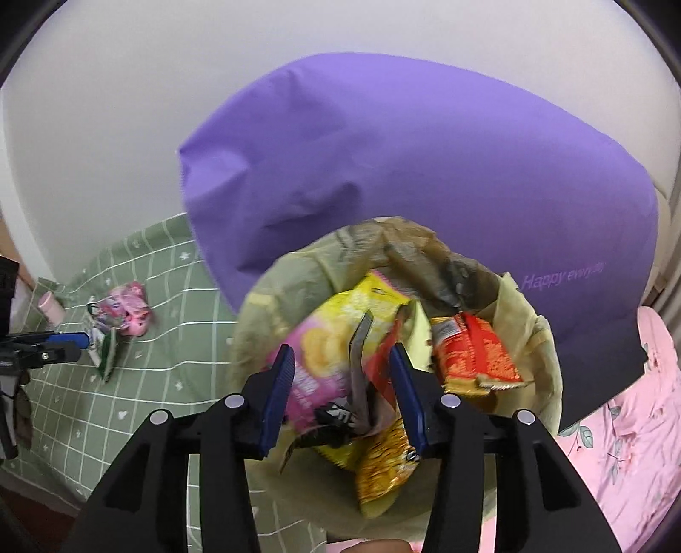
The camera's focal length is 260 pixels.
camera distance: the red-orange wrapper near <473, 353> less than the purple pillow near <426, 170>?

Yes.

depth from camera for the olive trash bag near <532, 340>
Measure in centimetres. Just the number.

15

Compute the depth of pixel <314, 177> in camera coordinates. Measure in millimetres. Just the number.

244

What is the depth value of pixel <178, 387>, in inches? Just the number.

10

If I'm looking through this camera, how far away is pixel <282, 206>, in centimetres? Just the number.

27

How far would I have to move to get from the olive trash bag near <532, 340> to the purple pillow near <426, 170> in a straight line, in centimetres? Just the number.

18

